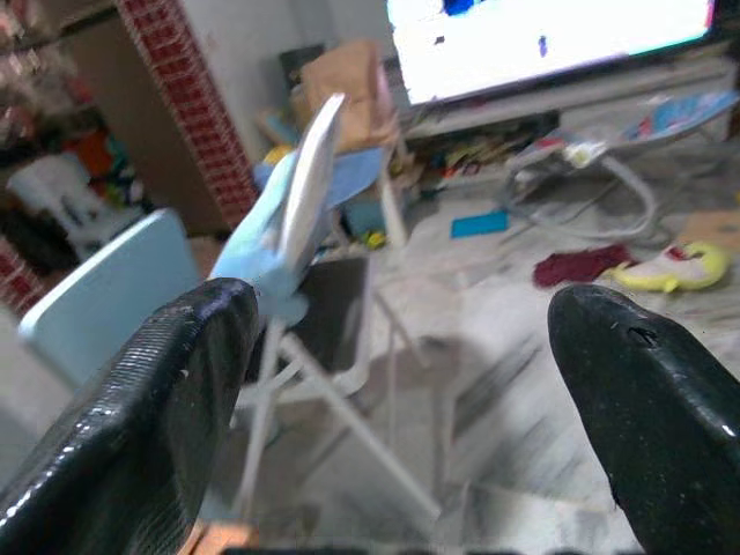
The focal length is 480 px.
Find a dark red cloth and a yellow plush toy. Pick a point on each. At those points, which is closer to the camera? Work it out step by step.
Dark red cloth: pixel (582, 266), depth: about 135.4 cm
Yellow plush toy: pixel (697, 265), depth: about 112.8 cm
Compare the depths: 112.8 < 135.4
Answer: yellow plush toy
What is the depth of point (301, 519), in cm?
93.9
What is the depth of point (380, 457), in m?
0.77
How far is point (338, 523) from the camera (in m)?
0.92
